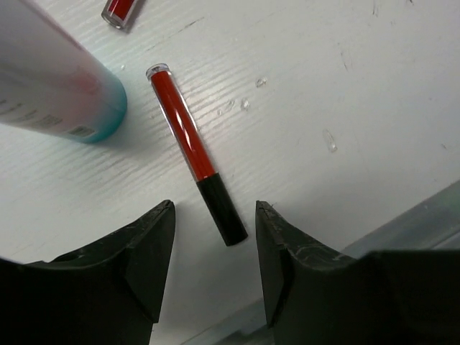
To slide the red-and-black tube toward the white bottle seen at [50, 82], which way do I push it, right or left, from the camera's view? left
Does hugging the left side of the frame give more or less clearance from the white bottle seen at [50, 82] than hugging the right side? less
